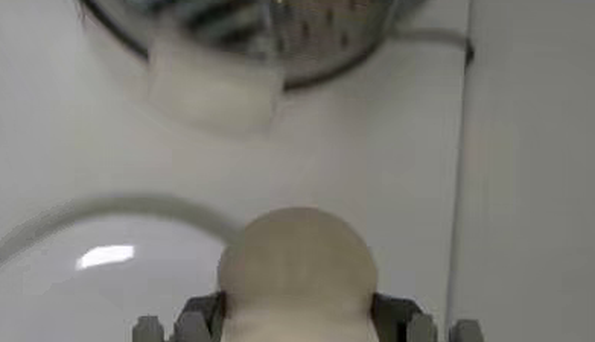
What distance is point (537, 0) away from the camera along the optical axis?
1.900 ft

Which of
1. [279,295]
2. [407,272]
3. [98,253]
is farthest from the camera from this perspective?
[407,272]

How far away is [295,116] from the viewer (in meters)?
0.547

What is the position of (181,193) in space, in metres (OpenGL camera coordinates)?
(-0.117, -0.023, -0.497)

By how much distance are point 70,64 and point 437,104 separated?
0.409 meters

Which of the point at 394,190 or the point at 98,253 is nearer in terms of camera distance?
the point at 98,253

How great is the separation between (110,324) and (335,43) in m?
0.321

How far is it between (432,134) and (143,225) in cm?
34.4

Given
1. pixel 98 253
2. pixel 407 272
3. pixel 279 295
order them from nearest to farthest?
pixel 279 295 < pixel 98 253 < pixel 407 272

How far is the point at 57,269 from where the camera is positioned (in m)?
0.445

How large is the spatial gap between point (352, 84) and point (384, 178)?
11.3 centimetres

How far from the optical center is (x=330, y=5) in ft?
1.304

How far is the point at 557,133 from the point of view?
53.5 centimetres

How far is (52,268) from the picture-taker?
0.444 metres

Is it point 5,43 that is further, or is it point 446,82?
point 446,82

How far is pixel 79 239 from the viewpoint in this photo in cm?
45.7

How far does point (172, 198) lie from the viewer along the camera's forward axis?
0.493 meters

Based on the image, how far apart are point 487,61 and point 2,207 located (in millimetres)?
553

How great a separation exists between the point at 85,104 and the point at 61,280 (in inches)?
6.74

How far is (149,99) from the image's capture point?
0.503 m

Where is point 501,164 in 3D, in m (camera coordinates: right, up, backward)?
(0.227, 0.006, -0.568)

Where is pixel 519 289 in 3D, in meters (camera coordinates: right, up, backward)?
(0.227, -0.122, -0.516)
